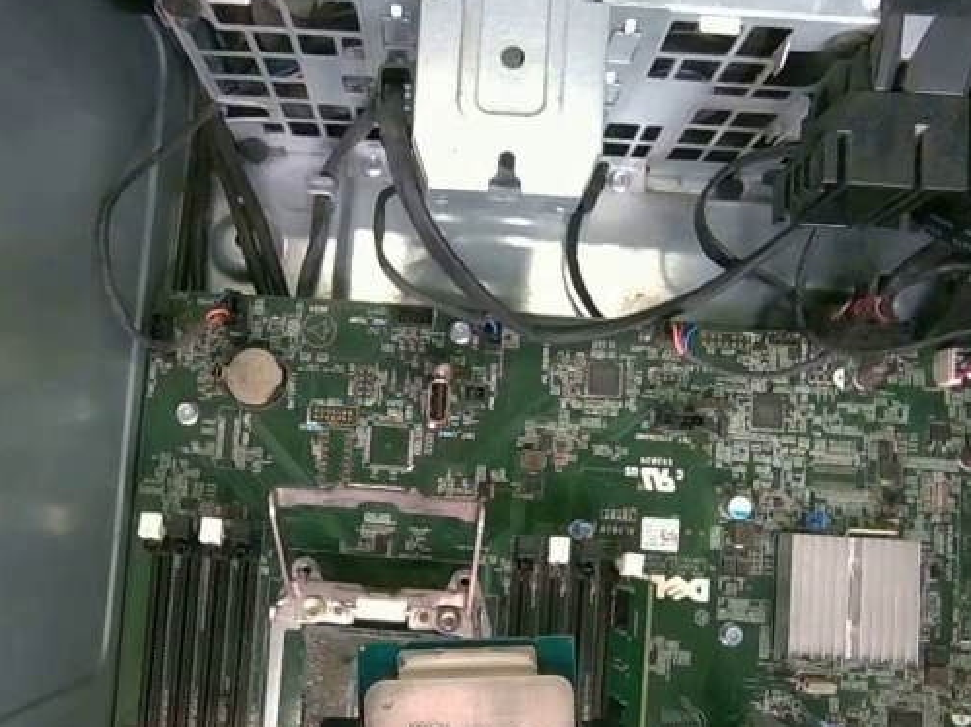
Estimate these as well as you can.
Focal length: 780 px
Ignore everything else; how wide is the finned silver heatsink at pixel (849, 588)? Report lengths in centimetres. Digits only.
4.7
